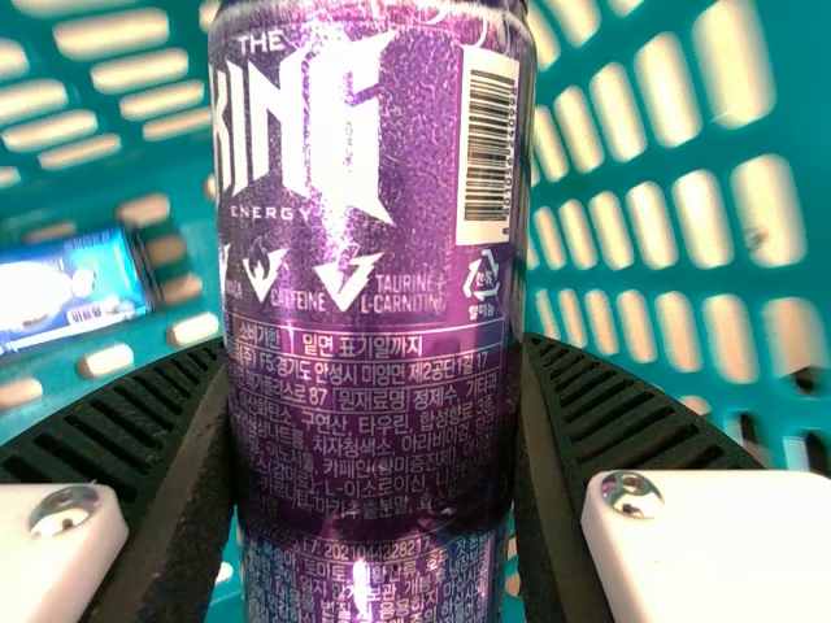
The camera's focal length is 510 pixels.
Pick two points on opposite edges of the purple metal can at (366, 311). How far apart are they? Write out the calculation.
Actual size ≈ 5.3 cm
Edges: (223, 311), (521, 311)
Size in the image = 521 - 223 = 298 px
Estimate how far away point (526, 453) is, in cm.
8.4
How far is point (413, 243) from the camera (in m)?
0.077
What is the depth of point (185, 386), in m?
0.097
